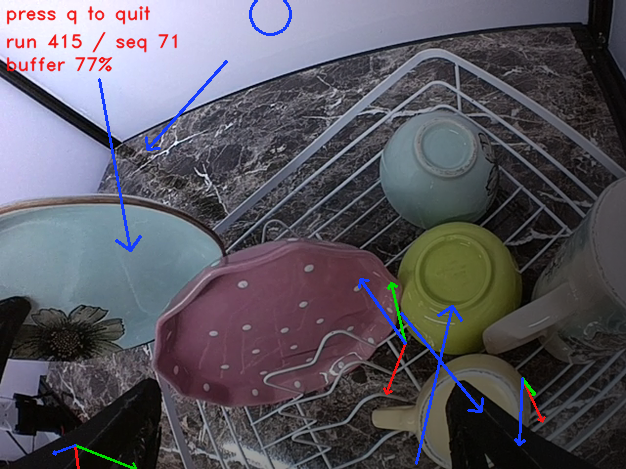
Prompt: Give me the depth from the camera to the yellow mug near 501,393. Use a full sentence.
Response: The yellow mug near 501,393 has a depth from the camera of 13.7 cm.

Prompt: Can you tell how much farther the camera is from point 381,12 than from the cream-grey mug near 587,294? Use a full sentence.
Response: The distance from the camera to point 381,12 exceeds that to the cream-grey mug near 587,294 by 30.7 cm.

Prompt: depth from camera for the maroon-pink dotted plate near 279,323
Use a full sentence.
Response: From the lens, the maroon-pink dotted plate near 279,323 is about 23.8 cm away.

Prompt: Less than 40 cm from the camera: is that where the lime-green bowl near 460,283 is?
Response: yes

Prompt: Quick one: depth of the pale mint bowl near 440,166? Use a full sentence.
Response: The camera's distance to the pale mint bowl near 440,166 comes out to 24.7 cm.

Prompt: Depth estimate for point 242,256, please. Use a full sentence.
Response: The estimated depth of point 242,256 from the camera is 20.2 cm.

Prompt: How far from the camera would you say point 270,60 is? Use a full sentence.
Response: The estimated depth of point 270,60 from the camera is 55.8 cm.

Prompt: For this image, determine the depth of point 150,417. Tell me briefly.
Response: The z-distance from the camera to point 150,417 is 8.4 cm.

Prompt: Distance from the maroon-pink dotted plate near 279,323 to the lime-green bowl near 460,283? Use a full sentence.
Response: Taking depth into account, the lime-green bowl near 460,283 and the maroon-pink dotted plate near 279,323 are 13.5 cm apart.

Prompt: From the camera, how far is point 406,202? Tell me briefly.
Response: Point 406,202 sits 28.0 cm from the camera.

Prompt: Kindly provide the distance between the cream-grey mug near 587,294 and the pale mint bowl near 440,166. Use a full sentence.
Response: The actual distance between the cream-grey mug near 587,294 and the pale mint bowl near 440,166 is close to 15.6 cm.

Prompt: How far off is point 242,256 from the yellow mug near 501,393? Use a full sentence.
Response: Point 242,256 lies at a distance from the yellow mug near 501,393 of about 16.7 cm.

